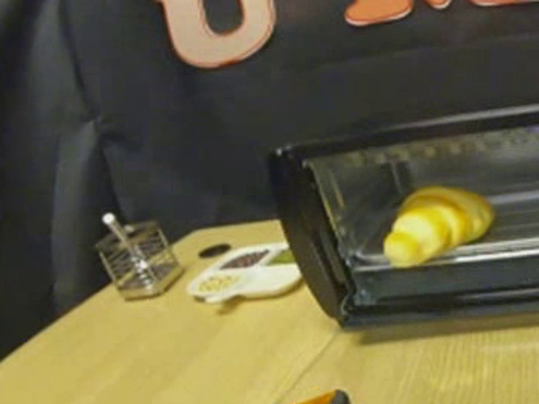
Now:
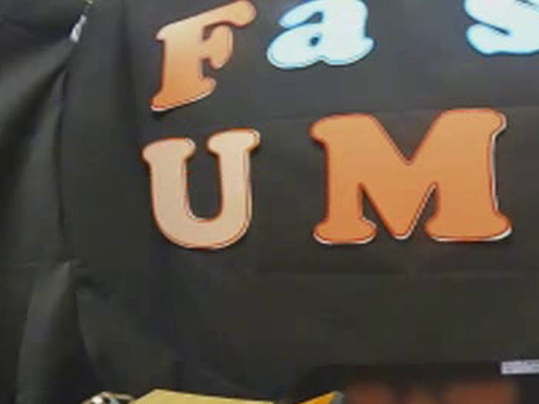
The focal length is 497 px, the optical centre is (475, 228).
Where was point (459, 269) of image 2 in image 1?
[509, 33]
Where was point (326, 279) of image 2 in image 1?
[365, 63]
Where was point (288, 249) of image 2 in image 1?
[320, 41]
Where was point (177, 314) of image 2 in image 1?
[213, 138]
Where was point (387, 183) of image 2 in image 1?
out of view
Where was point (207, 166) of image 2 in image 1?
out of view
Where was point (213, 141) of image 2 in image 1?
out of view
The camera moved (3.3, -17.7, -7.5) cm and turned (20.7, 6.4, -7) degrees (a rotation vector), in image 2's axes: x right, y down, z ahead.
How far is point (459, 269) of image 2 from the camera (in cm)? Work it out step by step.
In image 1: (509, 33)
Lens distortion: too large to triangulate
Depth by eye ≈ 92.5 cm
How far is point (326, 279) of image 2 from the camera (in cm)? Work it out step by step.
In image 1: (365, 63)
Lens distortion: too large to triangulate
Depth by eye ≈ 92.8 cm
